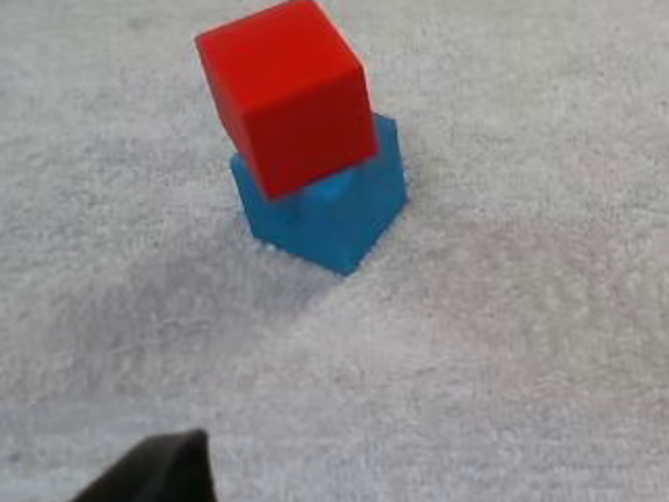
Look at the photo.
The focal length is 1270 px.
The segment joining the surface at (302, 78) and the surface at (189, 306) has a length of 3.5 in.
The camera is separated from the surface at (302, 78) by 14.5 in.
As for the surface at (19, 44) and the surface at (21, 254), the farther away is the surface at (19, 44).
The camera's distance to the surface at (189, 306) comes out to 16.3 in.
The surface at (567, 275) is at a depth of 15.7 in.
